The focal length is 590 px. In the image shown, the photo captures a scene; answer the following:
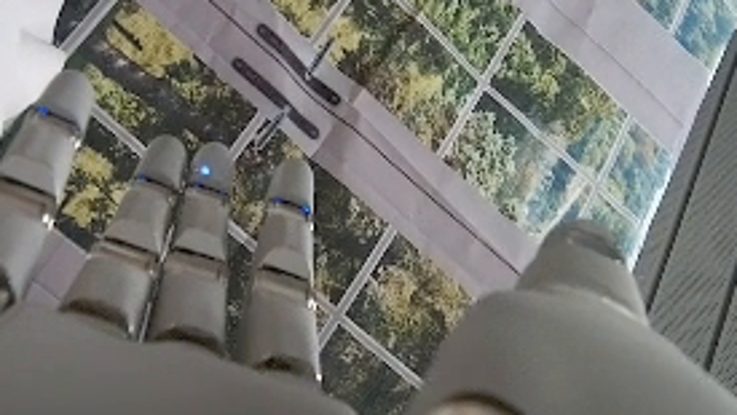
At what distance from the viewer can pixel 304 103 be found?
2.259ft

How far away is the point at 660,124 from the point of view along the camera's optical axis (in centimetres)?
89.4

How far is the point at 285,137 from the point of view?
2.220ft

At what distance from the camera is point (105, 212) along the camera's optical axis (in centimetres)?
58.9

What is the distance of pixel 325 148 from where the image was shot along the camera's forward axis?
0.693 meters

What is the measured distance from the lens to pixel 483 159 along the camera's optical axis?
2.523 feet

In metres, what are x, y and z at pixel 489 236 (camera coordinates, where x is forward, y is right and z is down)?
(0.758, 0.140, 0.033)

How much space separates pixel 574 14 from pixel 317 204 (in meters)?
0.452

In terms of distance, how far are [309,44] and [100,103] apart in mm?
247

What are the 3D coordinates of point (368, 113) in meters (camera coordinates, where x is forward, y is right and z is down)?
(0.716, -0.005, -0.103)

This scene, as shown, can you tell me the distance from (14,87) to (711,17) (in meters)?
0.970

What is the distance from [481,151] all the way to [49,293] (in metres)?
0.522

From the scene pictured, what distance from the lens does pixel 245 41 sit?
66.7cm

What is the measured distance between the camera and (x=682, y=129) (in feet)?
2.985

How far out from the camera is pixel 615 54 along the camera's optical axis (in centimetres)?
88.2

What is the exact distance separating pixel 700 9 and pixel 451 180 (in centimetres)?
51.1

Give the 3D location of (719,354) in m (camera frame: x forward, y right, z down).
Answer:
(1.546, 0.804, 0.320)
